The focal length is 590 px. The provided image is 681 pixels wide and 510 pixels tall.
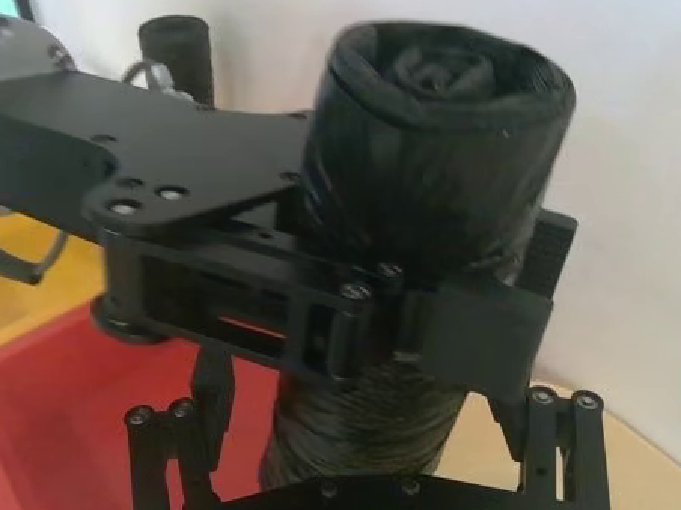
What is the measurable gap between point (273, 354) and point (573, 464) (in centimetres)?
7.8

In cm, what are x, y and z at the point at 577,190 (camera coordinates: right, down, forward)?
(10.6, -2.9, 26.5)

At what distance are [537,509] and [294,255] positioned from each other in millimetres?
66

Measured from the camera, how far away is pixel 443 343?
0.103m

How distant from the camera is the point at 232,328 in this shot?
10.6cm

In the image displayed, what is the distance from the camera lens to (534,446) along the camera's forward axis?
0.139m

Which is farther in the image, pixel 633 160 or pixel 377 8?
pixel 377 8

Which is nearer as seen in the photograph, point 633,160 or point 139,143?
point 139,143

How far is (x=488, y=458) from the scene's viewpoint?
1.146ft

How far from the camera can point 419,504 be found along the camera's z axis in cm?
11.2

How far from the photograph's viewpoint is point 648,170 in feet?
0.766

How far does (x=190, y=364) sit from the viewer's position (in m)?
0.397

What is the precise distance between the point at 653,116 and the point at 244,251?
0.188 meters

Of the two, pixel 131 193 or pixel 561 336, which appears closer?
pixel 131 193

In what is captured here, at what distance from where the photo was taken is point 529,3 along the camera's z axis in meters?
0.239

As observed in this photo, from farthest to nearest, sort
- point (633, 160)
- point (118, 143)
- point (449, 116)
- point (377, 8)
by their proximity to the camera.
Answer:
1. point (377, 8)
2. point (633, 160)
3. point (118, 143)
4. point (449, 116)

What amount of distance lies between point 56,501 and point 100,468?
0.028 m

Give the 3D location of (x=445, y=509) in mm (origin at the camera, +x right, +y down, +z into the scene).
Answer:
(20, 48, 111)

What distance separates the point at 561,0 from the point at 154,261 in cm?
20.1

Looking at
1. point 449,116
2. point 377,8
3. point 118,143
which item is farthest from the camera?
point 377,8

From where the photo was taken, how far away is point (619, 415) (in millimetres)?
304

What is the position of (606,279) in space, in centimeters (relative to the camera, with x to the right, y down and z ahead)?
(12.3, 1.1, 27.5)

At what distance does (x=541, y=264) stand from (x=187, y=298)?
76mm
